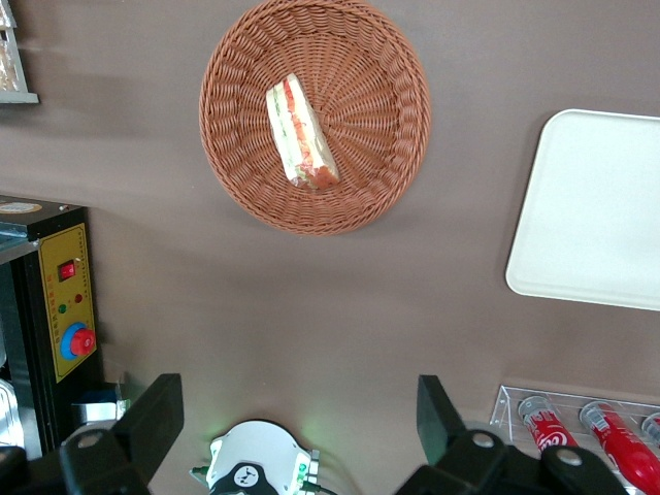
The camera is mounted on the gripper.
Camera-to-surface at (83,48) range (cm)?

54.8

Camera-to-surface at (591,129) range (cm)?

52.3

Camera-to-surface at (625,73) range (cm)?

50.1

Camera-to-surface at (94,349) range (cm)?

69.4

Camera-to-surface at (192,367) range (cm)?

70.7

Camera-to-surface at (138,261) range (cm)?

64.7

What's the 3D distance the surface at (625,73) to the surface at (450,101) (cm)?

21.6

